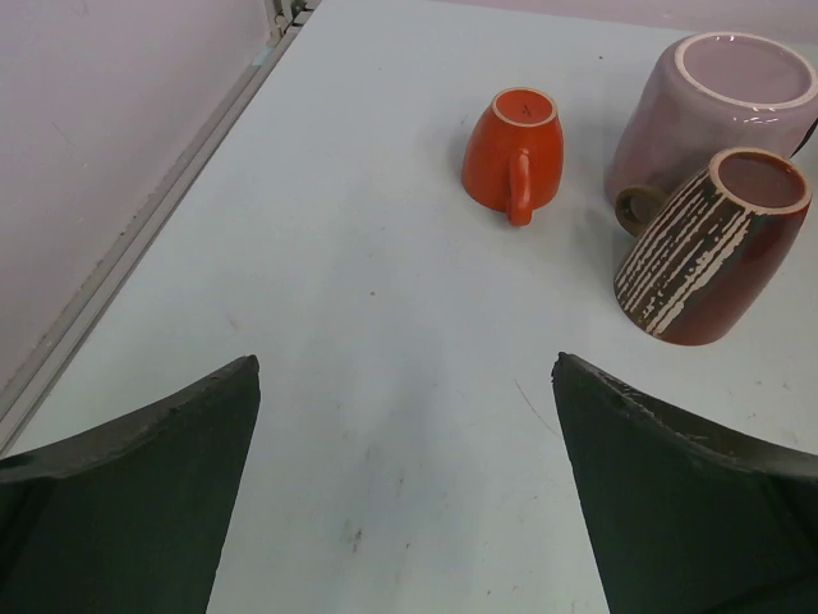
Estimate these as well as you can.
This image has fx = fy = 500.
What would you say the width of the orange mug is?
0.060 m
